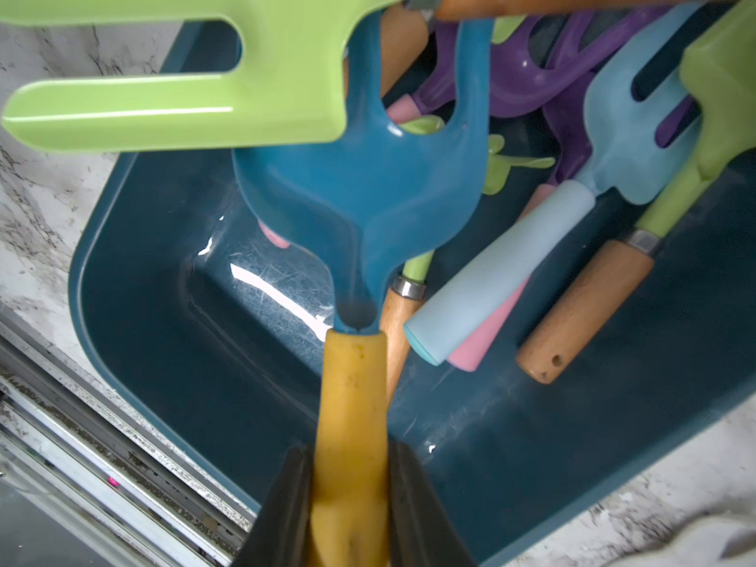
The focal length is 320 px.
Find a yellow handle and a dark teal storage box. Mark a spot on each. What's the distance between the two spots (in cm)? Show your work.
Yellow handle: pixel (350, 490), depth: about 7.7 cm
Dark teal storage box: pixel (194, 303), depth: about 21.0 cm
Gap in the image plane: about 10.4 cm
Depth gap = 21.0 - 7.7 = 13.3 cm
Straight-line distance = sqrt(gap in the image plane^2 + depth gap^2) = sqrt(10.4^2 + 13.3^2) = 16.9 cm
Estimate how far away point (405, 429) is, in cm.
22.0
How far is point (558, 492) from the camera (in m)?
0.15
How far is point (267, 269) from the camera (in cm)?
20.6
